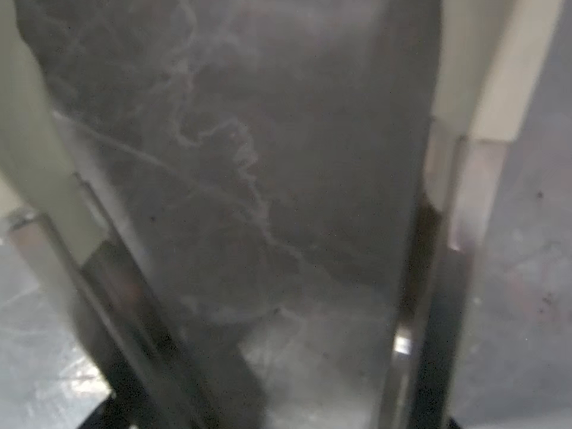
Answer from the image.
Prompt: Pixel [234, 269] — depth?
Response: 8.7 centimeters.

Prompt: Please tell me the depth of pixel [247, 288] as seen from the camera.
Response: 8.9 centimeters.

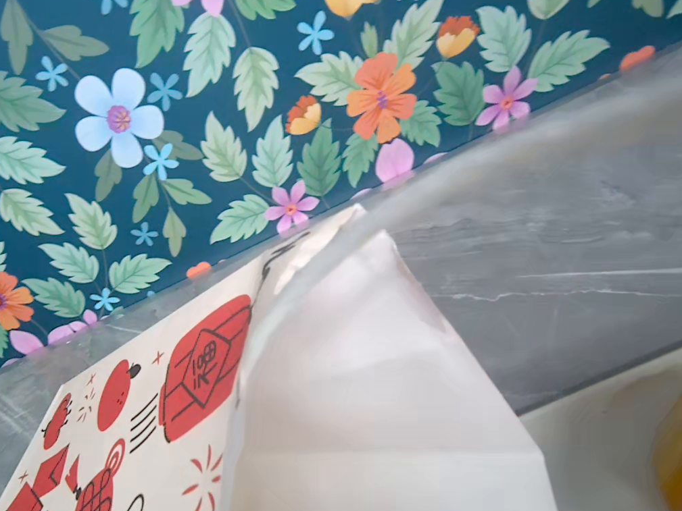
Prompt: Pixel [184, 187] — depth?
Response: 48.4 centimeters.

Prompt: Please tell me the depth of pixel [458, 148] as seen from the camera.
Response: 56.9 centimeters.

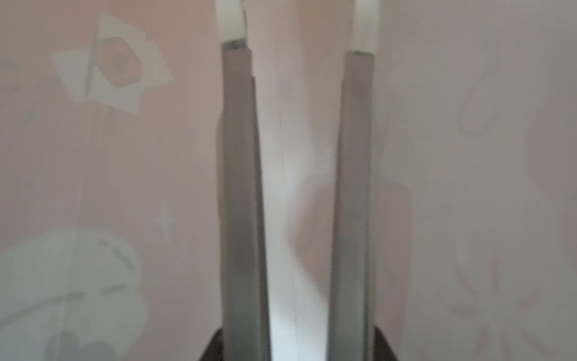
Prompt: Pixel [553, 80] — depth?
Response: 11.8 centimeters.

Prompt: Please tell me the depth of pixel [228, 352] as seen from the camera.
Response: 8.4 centimeters.

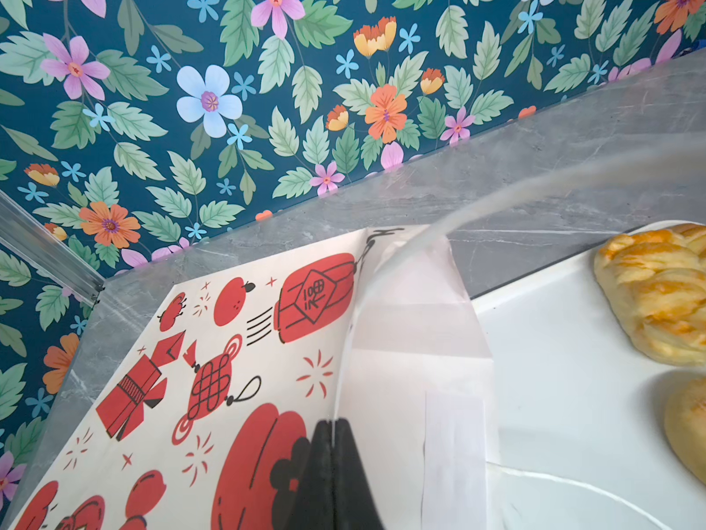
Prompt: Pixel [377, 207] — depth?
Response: 45.7 centimeters.

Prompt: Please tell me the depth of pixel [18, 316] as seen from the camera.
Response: 40.9 centimeters.

